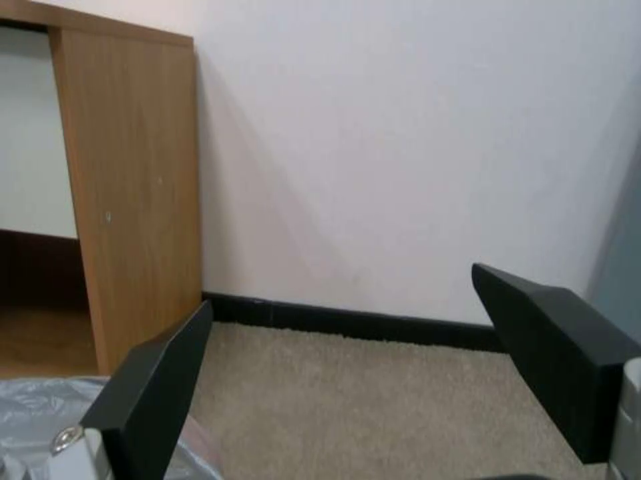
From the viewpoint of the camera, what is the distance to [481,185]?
0.637 meters

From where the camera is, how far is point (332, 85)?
0.591m

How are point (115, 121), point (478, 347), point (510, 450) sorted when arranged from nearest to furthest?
1. point (115, 121)
2. point (510, 450)
3. point (478, 347)

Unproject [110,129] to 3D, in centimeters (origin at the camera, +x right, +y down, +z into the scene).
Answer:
(-23.4, -9.5, 35.7)

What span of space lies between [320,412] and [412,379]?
0.206m

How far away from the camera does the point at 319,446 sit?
1.741 ft

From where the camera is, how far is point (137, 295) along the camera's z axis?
445 millimetres

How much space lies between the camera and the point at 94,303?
364 millimetres

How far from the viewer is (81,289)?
2.061 feet

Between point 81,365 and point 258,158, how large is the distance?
1.267ft

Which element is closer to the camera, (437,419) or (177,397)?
(177,397)

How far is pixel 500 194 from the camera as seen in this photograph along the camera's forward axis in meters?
0.642

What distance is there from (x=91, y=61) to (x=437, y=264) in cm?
62.5

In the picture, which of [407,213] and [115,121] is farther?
[407,213]

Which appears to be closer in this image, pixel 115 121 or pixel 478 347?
pixel 115 121

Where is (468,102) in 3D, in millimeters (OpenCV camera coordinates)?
(271, -195, 594)

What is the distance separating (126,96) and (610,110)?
0.794 metres

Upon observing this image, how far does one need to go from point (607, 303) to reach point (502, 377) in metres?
0.227

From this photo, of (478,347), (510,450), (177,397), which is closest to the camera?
(177,397)

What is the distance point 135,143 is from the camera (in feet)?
1.341

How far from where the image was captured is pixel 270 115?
1.993ft

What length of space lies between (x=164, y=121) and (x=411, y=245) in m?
0.486

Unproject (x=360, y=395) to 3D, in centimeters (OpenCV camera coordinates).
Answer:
(7.6, 21.8, 61.6)
